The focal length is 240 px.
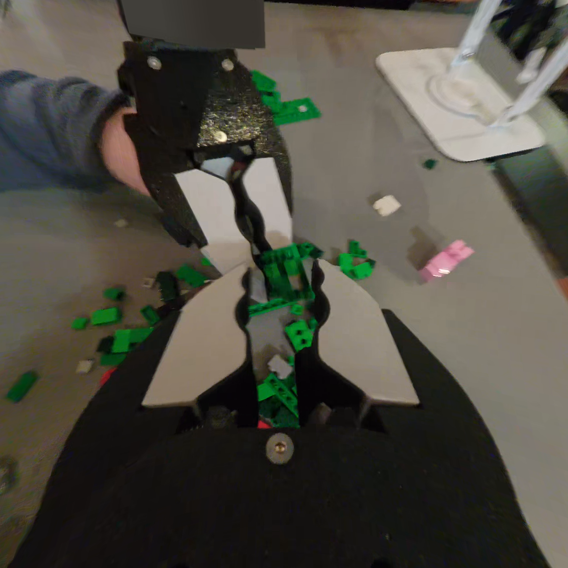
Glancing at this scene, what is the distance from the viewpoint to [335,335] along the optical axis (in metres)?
0.082

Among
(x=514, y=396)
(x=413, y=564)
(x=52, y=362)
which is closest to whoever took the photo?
(x=413, y=564)

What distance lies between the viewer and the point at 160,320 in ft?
0.604

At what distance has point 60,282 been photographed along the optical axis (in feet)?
0.623

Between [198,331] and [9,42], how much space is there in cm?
47.8

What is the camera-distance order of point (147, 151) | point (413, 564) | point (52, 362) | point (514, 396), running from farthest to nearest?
point (514, 396) → point (52, 362) → point (147, 151) → point (413, 564)

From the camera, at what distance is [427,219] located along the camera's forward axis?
257mm

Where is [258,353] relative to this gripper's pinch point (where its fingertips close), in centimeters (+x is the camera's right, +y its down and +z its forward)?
(-1.9, 6.4, 4.3)

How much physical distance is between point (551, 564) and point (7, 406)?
37.3 centimetres

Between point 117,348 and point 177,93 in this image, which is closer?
point 177,93

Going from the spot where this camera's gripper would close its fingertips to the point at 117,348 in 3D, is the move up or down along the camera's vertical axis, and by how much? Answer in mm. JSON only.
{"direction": "down", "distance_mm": 55}

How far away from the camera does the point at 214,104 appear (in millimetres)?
133

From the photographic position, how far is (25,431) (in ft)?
0.500

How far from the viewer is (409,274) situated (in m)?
0.229

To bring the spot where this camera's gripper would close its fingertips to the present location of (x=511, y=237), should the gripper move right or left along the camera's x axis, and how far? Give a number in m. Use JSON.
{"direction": "right", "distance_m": 0.249}

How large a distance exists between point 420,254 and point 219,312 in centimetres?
22.3

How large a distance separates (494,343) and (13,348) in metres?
0.382

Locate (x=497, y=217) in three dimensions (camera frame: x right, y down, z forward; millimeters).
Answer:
(240, -75, 269)

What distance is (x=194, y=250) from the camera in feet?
0.700

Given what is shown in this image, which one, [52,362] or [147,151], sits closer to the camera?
[147,151]

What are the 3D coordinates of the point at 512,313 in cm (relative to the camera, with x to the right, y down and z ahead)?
(21.6, 2.8, 22.6)

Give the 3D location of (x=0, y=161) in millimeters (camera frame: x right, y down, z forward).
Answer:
(-225, -97, 189)

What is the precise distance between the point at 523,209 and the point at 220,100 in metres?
0.350

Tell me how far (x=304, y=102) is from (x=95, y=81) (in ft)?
0.811

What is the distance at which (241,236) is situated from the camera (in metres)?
0.145

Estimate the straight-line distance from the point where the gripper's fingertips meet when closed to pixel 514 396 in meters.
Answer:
0.223

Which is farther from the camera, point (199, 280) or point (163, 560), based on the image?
point (199, 280)
